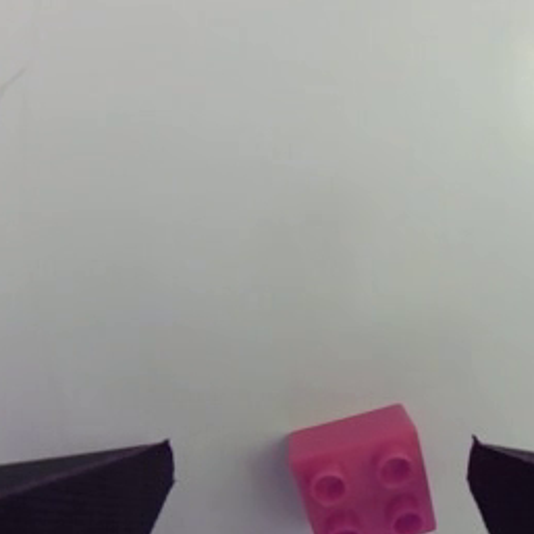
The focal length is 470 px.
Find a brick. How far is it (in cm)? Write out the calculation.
Position in the image: (364, 483)
Opposite edges: (301, 498), (425, 464)
Size in pixels = √((425 - 301)² + (498 - 464)²) = 129 px
True size ≈ 3.1 cm
Depth = focal length · true size / size in pixels = 470 · 3.1 / 129 = 11.3 cm
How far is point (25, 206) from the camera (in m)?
0.114
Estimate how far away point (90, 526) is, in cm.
6.9
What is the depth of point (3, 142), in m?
0.111
